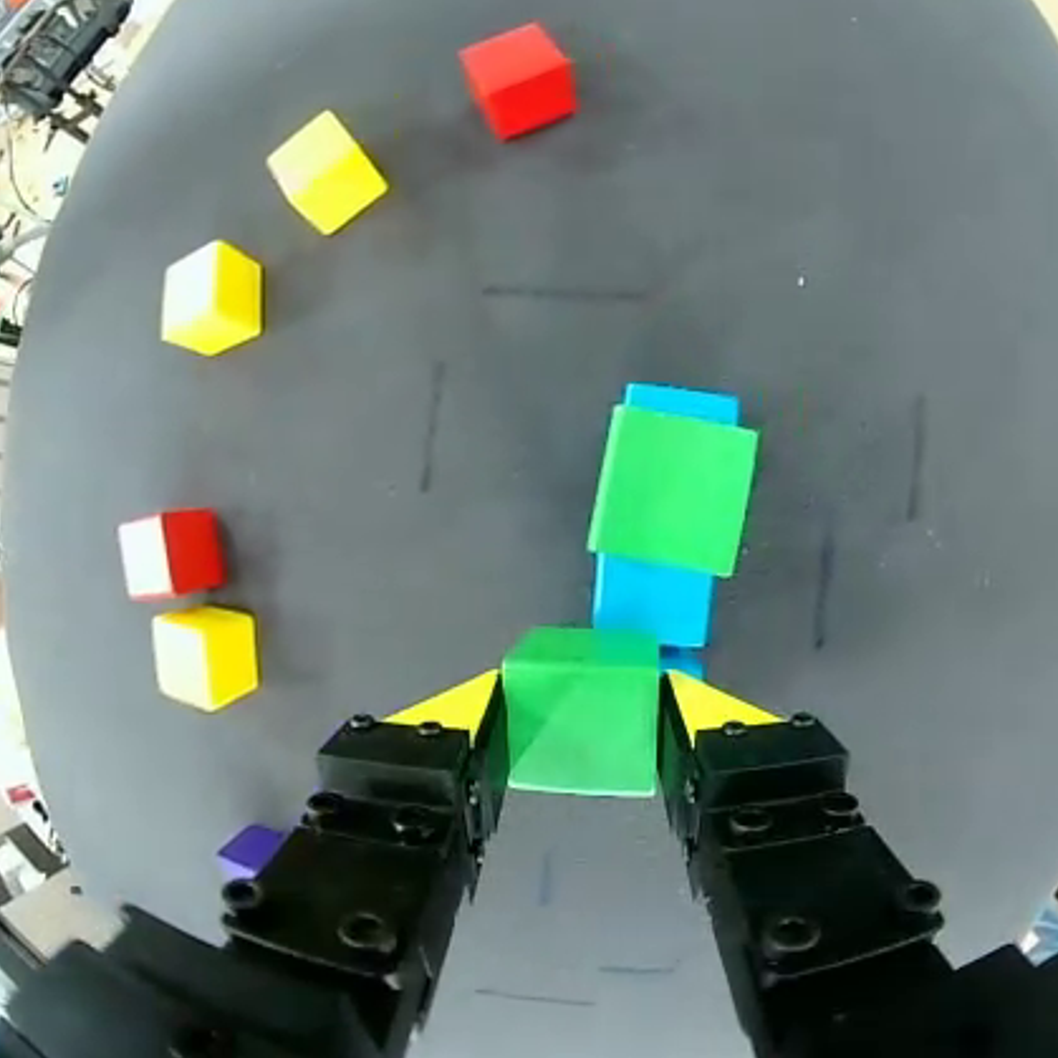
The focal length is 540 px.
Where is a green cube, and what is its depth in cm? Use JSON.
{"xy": [677, 475], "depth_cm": 10.4}
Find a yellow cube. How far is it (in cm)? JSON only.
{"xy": [329, 180], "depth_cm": 14.5}
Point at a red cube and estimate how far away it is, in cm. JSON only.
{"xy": [521, 74], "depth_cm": 13.9}
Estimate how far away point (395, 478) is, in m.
0.17
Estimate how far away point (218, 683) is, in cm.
14.1
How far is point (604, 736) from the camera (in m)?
0.09
